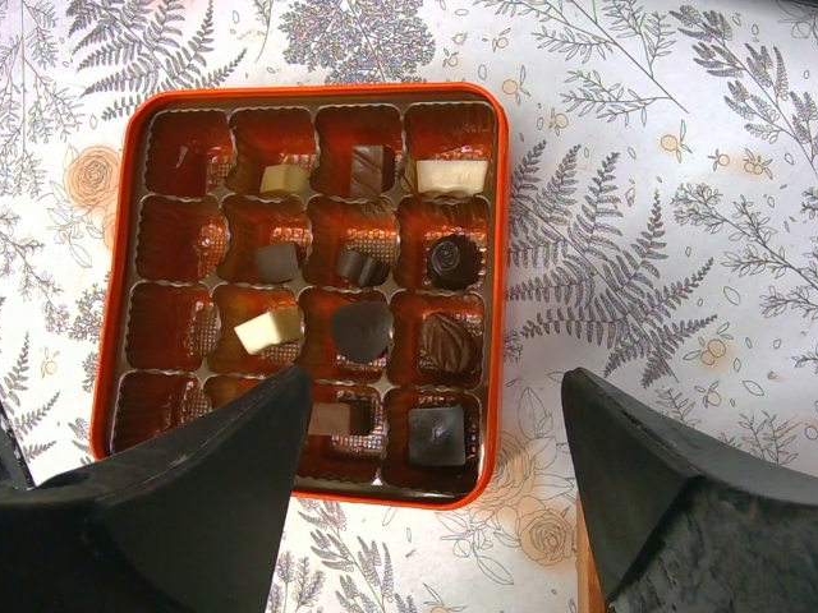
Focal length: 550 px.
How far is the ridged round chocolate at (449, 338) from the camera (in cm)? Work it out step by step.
Physical size ≈ 2.8 cm
Endpoints: (449, 316), (449, 373)
Size in pixels = 373 - 316 = 57 px
Depth = focal length * physical size / size in pixels = 550 * 2.8 / 57 = 27.0 cm
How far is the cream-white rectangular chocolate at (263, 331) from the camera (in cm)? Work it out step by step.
Physical size ≈ 3.2 cm
Endpoints: (239, 340), (300, 319)
Size in pixels = sqrt((300 - 239)^2 + (340 - 319)^2) = 65 px
Depth = focal length * physical size / size in pixels = 550 * 3.2 / 65 = 27.1 cm
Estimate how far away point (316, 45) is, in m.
0.322
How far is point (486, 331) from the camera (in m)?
0.234
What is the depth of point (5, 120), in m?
0.351
